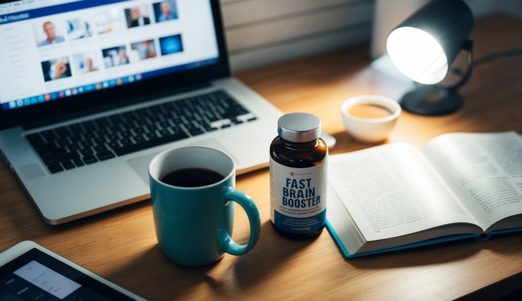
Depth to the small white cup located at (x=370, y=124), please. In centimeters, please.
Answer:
It's roughly 77.4cm from the lens.
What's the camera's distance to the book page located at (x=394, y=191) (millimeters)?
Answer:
Approximately 698mm.
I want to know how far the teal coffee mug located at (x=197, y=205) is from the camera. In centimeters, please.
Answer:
It's about 59.1cm away.
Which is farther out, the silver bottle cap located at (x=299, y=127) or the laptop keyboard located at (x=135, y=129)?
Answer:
It would be the laptop keyboard.
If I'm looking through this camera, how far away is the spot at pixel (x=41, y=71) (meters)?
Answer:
Its depth is about 0.784m.
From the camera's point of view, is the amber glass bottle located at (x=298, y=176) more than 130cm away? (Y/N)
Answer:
N
